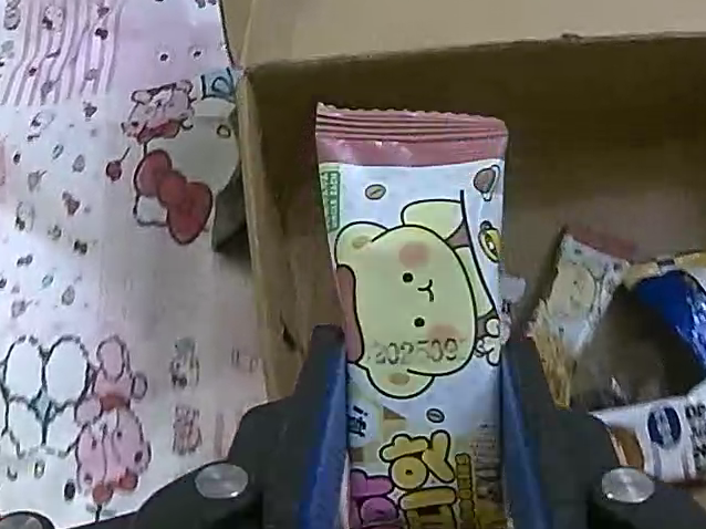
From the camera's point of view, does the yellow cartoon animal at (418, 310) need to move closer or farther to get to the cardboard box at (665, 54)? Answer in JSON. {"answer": "farther"}
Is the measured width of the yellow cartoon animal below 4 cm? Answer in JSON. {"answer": true}
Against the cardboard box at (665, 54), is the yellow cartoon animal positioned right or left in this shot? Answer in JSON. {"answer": "left"}
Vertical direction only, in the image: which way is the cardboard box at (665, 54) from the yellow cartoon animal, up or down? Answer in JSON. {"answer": "up"}
